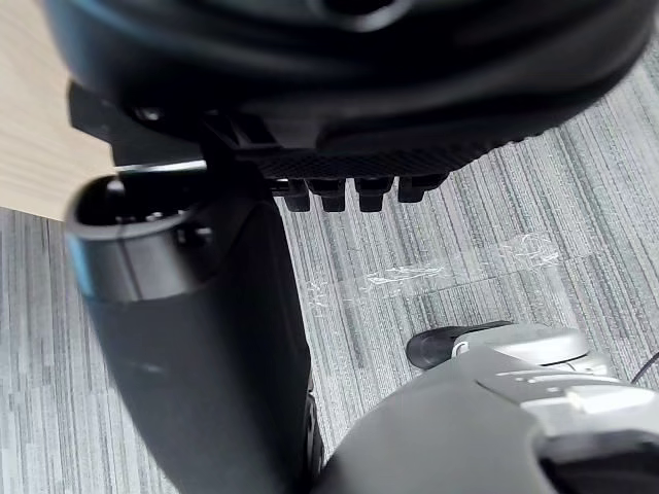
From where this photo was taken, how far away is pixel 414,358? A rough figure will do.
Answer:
Approximately 58 centimeters.
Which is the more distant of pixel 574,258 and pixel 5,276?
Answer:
Pixel 5,276.
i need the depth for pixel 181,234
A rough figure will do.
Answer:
Approximately 4 centimeters.
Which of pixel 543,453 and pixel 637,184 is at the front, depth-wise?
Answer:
Pixel 543,453.
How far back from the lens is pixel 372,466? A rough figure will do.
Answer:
Approximately 8 centimeters.
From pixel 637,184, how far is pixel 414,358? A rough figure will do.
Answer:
Approximately 50 centimeters.
